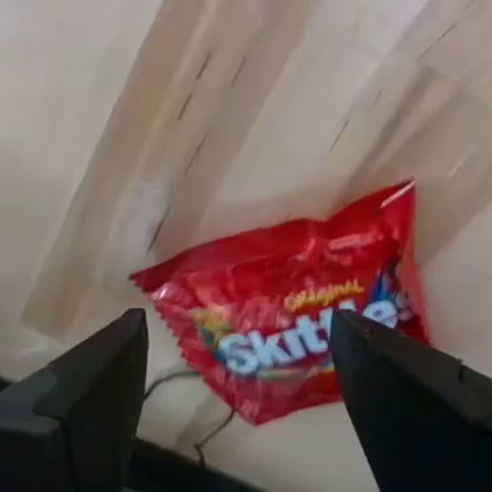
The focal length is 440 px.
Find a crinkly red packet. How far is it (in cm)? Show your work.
Location: (298, 321)
Opposite edges: (180, 349), (417, 277)
Apparent span = sqrt((417 - 180)^2 + (349 - 277)^2) = 248 px
True span ≈ 7.0 cm
Depth = focal length * true span / apparent span = 440 * 7.0 / 248 = 12.4 cm
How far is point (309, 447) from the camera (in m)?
0.17
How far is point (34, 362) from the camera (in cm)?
16.1
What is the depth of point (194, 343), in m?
0.13
